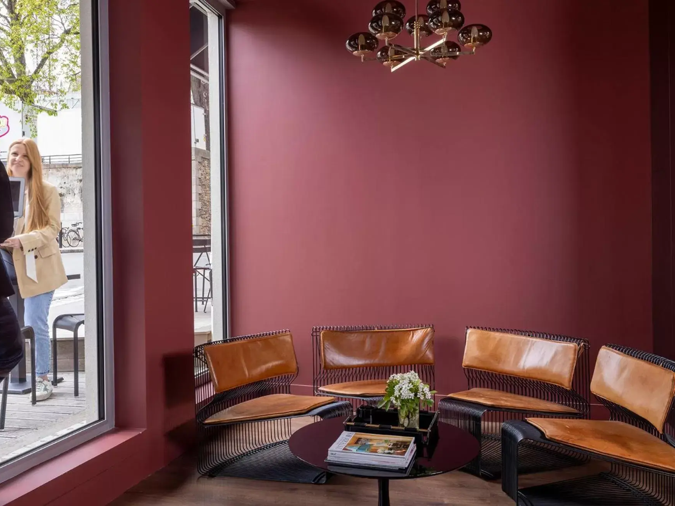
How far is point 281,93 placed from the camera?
4858 mm

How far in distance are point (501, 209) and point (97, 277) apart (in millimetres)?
2872

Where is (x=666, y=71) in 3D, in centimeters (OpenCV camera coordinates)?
(206, -113, 367)

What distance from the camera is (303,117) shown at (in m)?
4.81

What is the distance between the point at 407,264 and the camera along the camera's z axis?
465cm

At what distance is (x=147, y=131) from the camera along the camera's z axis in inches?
138

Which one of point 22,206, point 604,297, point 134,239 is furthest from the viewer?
point 604,297

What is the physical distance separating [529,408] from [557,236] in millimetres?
1446

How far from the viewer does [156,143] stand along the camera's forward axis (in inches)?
143

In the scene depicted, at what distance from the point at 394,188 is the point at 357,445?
8.04ft

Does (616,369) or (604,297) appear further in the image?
(604,297)

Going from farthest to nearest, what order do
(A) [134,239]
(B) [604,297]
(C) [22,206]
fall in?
(B) [604,297]
(A) [134,239]
(C) [22,206]

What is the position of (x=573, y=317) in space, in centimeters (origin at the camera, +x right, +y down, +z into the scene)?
(174, 47, 434)

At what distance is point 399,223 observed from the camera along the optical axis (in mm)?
4658

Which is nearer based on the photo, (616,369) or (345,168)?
(616,369)

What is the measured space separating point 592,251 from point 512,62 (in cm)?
152

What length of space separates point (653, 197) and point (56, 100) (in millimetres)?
3871

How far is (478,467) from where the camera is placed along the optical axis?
347cm

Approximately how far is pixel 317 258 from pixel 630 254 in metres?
2.34

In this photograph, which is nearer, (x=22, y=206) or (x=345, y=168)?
(x=22, y=206)

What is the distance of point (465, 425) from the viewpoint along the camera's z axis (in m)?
3.59

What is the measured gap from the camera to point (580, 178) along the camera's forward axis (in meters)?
4.31

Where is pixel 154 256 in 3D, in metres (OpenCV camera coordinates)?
(-1.11, 0.02, 3.59)
